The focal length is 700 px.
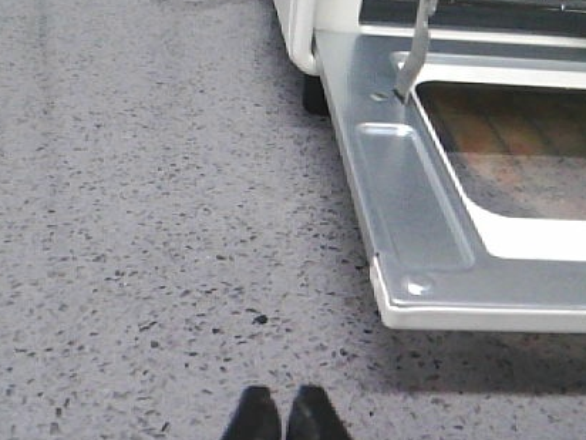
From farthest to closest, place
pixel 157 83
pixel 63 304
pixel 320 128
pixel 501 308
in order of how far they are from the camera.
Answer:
1. pixel 157 83
2. pixel 320 128
3. pixel 63 304
4. pixel 501 308

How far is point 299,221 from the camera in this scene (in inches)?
9.70

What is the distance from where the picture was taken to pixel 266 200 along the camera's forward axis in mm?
256

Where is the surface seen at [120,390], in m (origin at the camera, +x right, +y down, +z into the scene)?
(-0.044, 0.044, 0.178)

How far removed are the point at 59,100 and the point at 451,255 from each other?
20.9 centimetres

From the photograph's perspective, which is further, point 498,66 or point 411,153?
point 498,66

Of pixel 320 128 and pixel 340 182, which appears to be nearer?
pixel 340 182

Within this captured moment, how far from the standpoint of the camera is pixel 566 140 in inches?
12.26

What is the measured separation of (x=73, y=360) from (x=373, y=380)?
8.0 cm

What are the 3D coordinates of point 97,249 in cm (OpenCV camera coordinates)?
(-6.3, 1.0, 22.5)

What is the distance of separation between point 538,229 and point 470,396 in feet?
0.160

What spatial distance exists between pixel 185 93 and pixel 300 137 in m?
0.066

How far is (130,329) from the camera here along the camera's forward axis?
19.6 cm

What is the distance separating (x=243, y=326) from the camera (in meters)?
0.200

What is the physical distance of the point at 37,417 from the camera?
0.556 feet

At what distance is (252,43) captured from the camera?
0.391 m

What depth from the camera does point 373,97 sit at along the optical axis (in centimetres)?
24.1

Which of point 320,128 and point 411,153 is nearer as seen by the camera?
point 411,153

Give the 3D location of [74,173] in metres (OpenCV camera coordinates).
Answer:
(-0.082, -0.018, 0.263)

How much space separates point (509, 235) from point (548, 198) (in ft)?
0.298

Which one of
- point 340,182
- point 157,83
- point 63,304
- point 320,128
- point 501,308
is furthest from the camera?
point 157,83

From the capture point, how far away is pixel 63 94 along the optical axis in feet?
1.046

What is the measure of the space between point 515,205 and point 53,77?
0.218 metres
